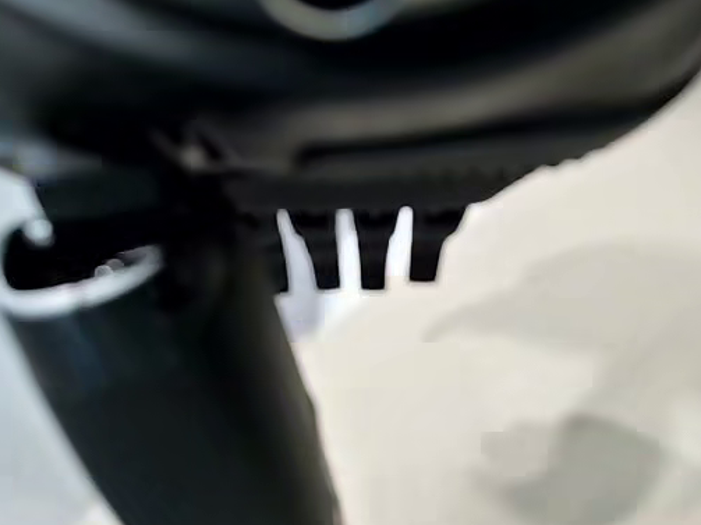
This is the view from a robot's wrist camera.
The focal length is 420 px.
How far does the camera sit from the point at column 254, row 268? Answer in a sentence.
The scene depth at the point at column 254, row 268 is 6.3 cm.

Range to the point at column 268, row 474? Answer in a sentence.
The point at column 268, row 474 has a depth from the camera of 6.1 cm.

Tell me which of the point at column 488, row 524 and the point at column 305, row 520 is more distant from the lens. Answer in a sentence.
Comparing how far the point at column 488, row 524 and the point at column 305, row 520 are from the camera, the farther is the point at column 488, row 524.

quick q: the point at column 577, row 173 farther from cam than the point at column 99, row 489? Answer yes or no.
Yes.

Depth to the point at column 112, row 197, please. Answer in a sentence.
The depth of the point at column 112, row 197 is 5.6 cm.

